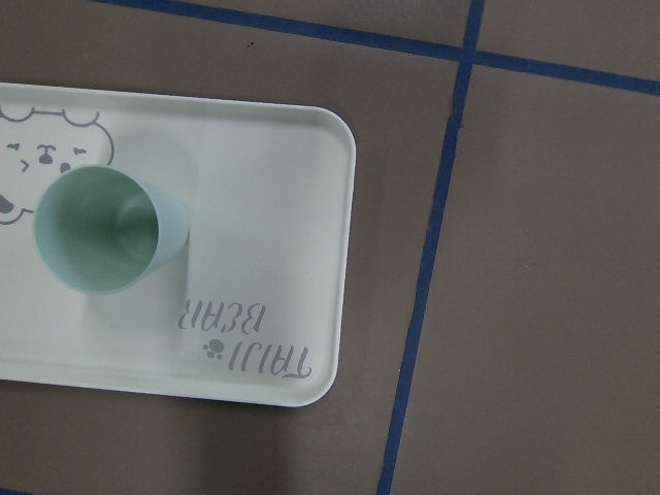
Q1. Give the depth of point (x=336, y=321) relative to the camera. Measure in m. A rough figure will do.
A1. Approximately 0.36 meters

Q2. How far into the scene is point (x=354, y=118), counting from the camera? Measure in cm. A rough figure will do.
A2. Approximately 36 centimeters

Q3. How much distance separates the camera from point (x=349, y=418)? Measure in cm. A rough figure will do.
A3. Approximately 37 centimeters

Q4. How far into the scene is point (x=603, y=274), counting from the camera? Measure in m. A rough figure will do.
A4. Approximately 0.36 meters

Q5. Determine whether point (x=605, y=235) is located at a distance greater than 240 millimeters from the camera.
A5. Yes

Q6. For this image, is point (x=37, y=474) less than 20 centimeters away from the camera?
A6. No

